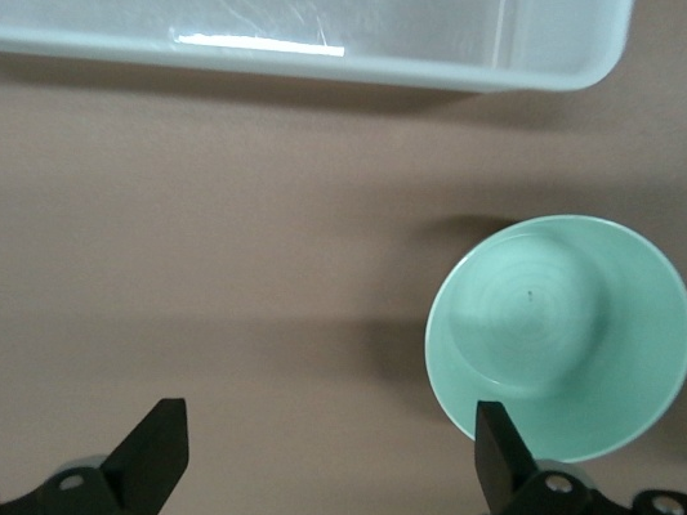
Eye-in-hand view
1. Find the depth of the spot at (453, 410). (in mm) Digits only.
241
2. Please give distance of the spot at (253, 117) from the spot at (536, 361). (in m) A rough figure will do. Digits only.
0.20
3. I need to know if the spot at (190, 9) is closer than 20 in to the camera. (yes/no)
Yes
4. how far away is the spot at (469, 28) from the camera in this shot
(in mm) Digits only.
236
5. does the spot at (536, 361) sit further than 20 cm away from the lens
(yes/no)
Yes
